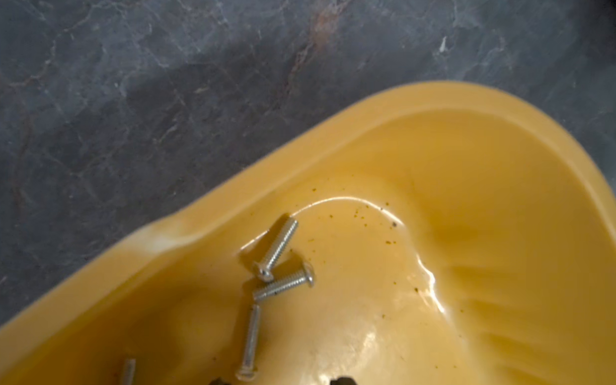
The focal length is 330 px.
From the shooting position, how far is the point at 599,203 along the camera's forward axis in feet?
0.289

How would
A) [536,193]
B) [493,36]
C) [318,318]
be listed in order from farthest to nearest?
[493,36] > [318,318] > [536,193]

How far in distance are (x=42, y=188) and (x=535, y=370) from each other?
0.609ft

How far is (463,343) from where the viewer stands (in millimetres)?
144

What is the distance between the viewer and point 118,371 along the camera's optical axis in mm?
102

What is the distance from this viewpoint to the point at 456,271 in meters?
0.137

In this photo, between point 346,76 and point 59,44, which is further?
point 346,76

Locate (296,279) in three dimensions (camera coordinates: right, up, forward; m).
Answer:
(-0.005, -0.031, 0.123)

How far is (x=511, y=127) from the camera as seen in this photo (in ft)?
0.267

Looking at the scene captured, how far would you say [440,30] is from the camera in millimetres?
157

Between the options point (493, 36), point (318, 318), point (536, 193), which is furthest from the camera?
point (493, 36)

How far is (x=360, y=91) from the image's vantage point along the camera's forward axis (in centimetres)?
14.3

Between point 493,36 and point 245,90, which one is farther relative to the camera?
point 493,36

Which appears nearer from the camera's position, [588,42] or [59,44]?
[59,44]

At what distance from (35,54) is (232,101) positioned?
0.219 ft

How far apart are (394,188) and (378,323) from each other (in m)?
0.051

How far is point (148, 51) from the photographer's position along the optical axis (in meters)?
0.117

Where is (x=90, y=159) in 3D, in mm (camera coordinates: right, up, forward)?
(-75, 11, 108)

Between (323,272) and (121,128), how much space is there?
88 mm

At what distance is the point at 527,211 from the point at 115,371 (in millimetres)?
135

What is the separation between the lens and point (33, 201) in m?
0.102

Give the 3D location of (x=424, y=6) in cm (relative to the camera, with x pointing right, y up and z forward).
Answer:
(4.9, 7.5, 15.5)
